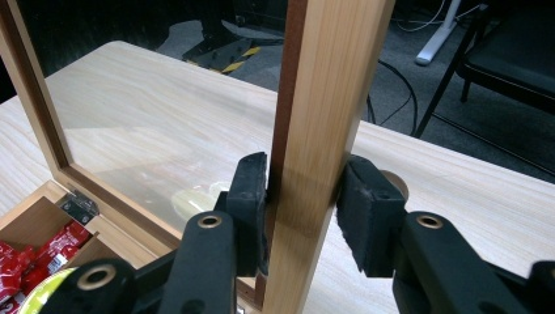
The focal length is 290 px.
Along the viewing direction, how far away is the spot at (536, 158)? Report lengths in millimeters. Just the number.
1043
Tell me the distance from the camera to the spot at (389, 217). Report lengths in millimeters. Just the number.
73
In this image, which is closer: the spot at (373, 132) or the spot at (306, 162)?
spot at (306, 162)
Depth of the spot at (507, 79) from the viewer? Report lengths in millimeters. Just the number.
723
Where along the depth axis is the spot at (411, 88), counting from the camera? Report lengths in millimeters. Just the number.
1325
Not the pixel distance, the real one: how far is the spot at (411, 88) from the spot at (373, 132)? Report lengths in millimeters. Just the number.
1147
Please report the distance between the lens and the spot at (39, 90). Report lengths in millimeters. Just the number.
195
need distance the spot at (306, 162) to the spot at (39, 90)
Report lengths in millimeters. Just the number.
210
